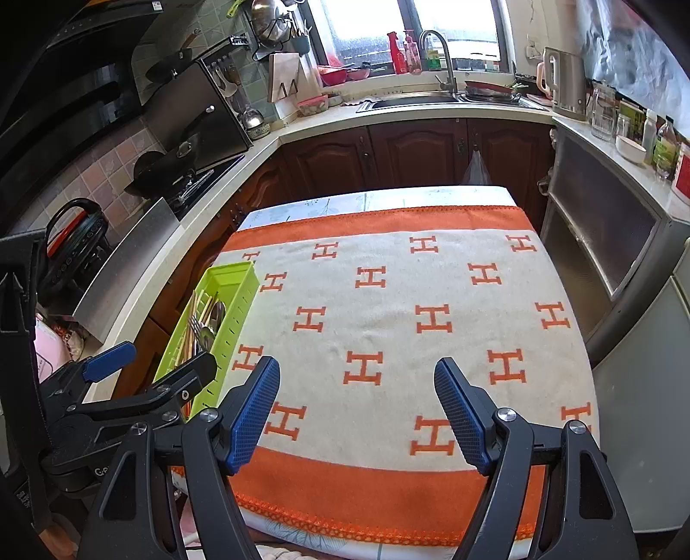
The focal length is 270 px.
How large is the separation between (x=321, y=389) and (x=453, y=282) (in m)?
0.235

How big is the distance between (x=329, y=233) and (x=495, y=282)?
319mm

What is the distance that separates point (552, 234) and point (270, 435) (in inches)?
46.95

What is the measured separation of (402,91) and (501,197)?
1.059m

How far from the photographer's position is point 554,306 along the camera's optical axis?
299 millimetres

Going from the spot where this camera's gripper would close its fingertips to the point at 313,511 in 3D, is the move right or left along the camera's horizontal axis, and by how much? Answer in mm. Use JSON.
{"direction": "left", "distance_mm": 47}

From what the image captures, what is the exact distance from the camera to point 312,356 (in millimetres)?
341

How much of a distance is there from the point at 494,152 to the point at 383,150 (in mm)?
433

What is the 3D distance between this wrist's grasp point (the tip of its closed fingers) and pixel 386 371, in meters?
0.188

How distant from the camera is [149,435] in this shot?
61mm

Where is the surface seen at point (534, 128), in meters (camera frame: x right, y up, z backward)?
(0.663, 0.623, -0.675)

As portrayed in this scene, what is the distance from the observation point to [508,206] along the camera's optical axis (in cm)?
45.7

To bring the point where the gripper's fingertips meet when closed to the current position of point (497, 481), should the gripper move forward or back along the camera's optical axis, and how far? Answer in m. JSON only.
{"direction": "back", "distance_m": 0.080}

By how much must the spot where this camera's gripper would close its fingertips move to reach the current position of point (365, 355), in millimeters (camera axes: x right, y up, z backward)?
(10, -39, -197)

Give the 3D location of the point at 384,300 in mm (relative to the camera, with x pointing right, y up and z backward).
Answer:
(39, -7, -376)

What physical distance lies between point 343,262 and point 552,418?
0.389 metres

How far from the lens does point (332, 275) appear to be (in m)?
0.433

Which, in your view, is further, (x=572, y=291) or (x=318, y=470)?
(x=572, y=291)

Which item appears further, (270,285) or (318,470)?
(270,285)

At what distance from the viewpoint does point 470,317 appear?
32.5 centimetres

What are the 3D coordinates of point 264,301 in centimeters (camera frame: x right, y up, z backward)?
(-15.7, -1.1, -43.1)

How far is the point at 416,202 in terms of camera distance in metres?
0.529

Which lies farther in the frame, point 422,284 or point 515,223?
point 515,223

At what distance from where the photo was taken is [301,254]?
19.23 inches

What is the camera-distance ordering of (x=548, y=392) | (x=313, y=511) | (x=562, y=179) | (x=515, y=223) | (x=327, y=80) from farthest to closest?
(x=327, y=80), (x=562, y=179), (x=515, y=223), (x=548, y=392), (x=313, y=511)

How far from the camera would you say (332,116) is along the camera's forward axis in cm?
90.6

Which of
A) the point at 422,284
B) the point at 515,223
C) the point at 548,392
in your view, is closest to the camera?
the point at 548,392
